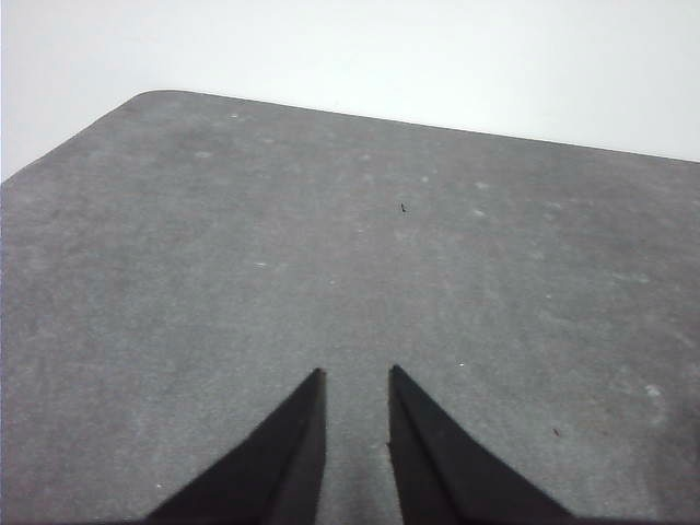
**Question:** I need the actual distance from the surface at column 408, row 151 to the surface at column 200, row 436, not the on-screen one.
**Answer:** roughly 453 mm

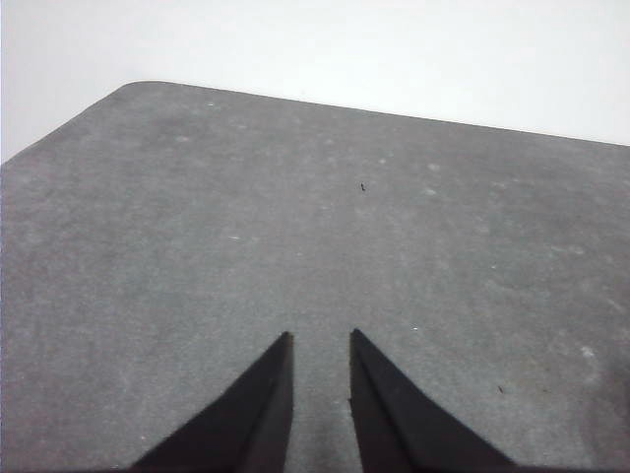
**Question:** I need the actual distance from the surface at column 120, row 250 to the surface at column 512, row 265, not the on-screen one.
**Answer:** roughly 320 mm

